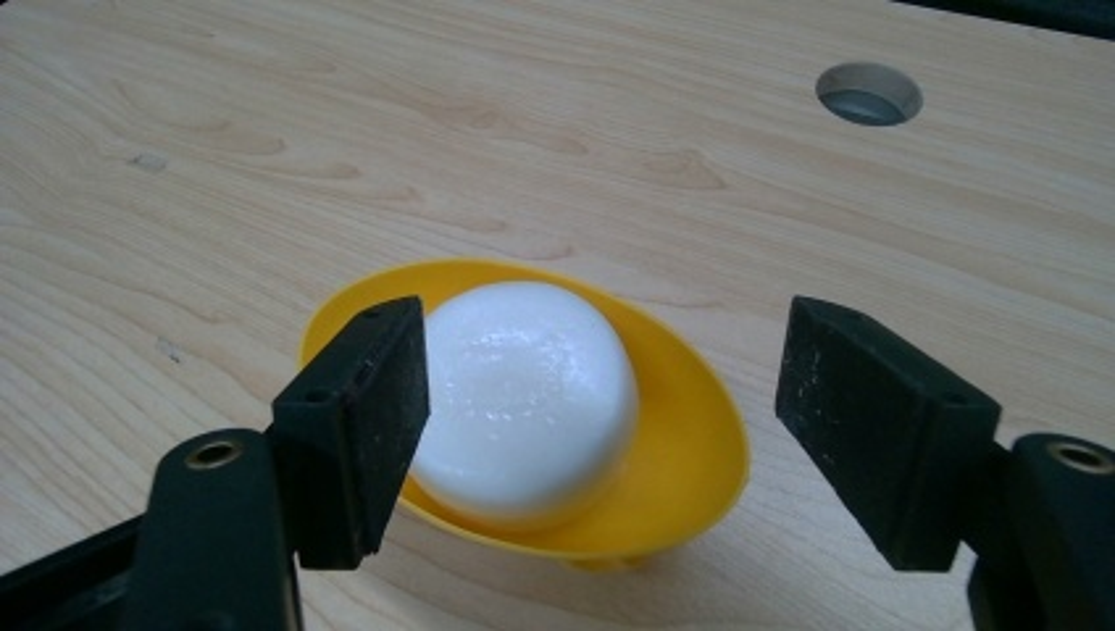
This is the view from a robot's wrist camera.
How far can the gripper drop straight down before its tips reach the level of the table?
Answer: approximately 3.7 inches
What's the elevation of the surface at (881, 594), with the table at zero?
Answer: approximately 0.0 inches
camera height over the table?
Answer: approximately 7.7 inches
